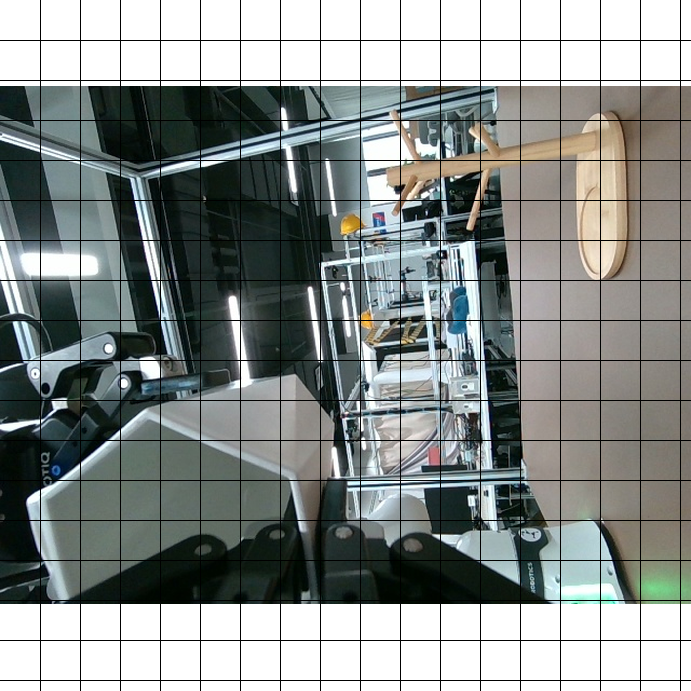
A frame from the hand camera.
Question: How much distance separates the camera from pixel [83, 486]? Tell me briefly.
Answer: Estimated at 14.9cm.

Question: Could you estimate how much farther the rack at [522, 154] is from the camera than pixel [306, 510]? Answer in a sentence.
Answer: I'd say 43.1cm.

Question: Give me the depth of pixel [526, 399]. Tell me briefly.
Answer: 121.4cm from the camera.

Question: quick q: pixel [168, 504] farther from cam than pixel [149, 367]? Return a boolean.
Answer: false

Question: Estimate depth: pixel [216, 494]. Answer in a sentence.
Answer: It's 19.2cm away.

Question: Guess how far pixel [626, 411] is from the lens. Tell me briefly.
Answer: 57.3cm.

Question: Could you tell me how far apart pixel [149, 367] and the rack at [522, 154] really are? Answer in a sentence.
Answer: I'd say 54.3cm.

